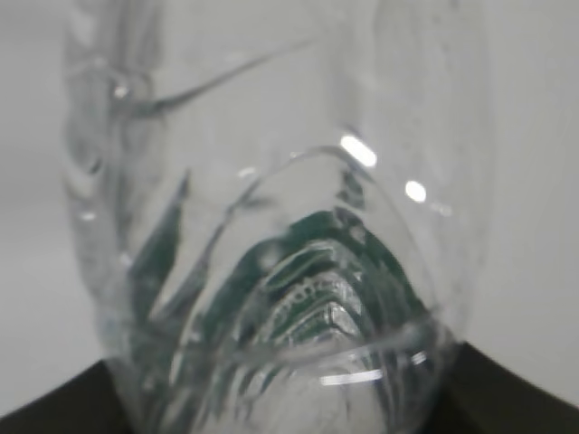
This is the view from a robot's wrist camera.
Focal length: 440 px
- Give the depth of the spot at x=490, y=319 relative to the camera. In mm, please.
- around 362 mm
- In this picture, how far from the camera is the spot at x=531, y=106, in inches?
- around 14.0 in
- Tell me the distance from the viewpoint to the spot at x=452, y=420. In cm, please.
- around 6.7 cm
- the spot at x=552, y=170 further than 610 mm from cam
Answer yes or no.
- no
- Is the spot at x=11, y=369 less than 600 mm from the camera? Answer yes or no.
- yes
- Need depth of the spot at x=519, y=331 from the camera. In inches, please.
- around 14.1 in
